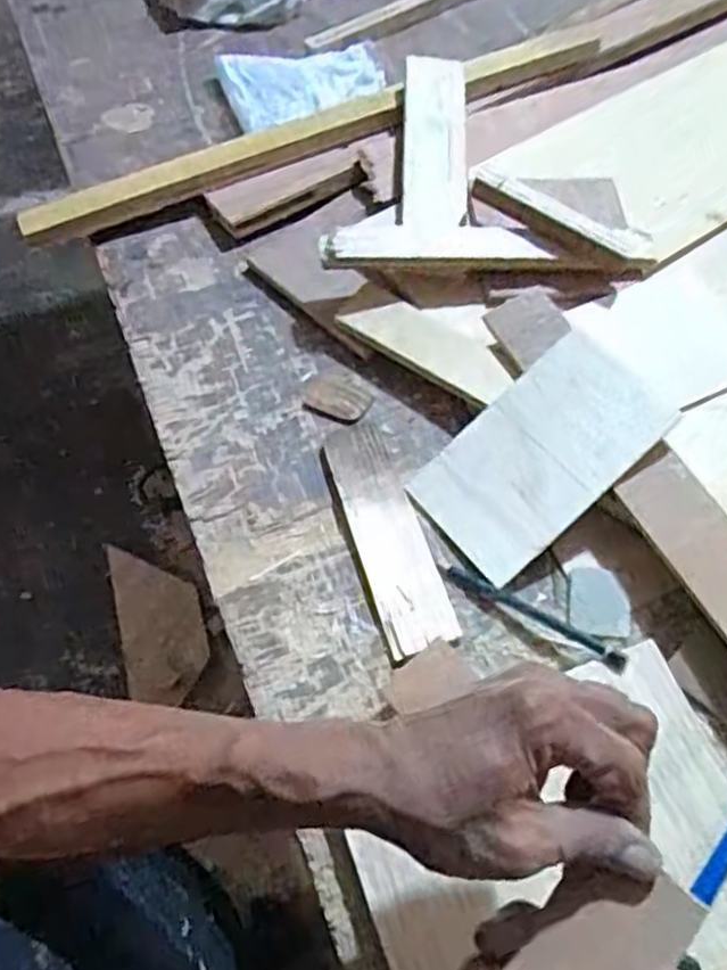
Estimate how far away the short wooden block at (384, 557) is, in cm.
51.7
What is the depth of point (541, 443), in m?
0.51
